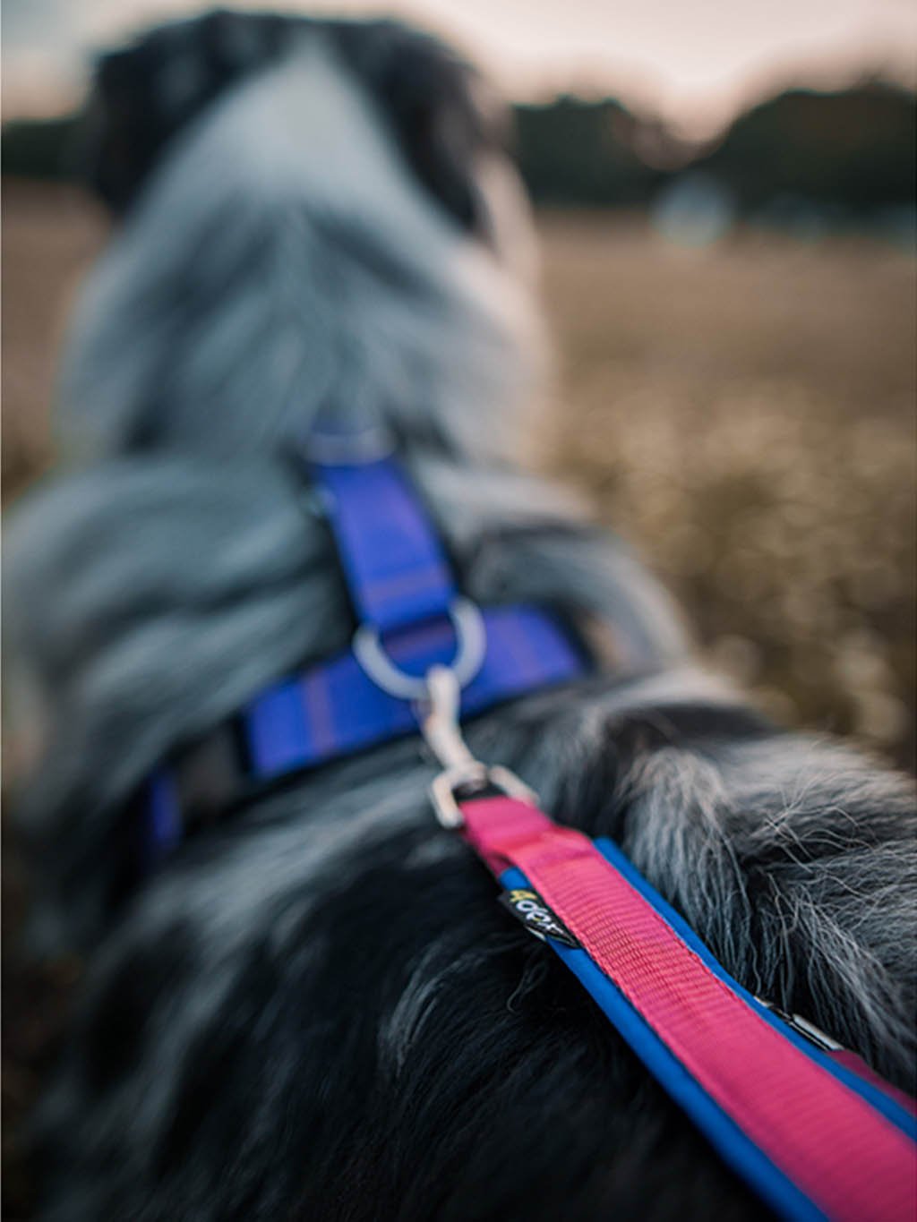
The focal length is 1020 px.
Q: Depth order question: does the metal carabiner clip come after the leash label tag going away from the camera?
A: Yes.
Q: the spot at (x=448, y=962) vs the metal d-ring, which is further away
A: metal d-ring
Q: Estimate the distance from the camera to the spot at (x=363, y=56). (Unit: millimetres)
A: 533
Q: How far does the spot at (x=474, y=988) lie from the point of view of this shot? (Unit: millimetres)
A: 276
Q: Find the depth of the spot at (x=395, y=128). (Unit: millimetres)
A: 542
Q: distance from the leash label tag near (x=535, y=916) to the metal carabiner clip near (x=458, y=752)? (Unit: millimetres)
A: 83
Q: What is the direct line distance between the spot at (x=395, y=128) and the spot at (x=474, y=988)? (Unit: millimetres)
A: 448
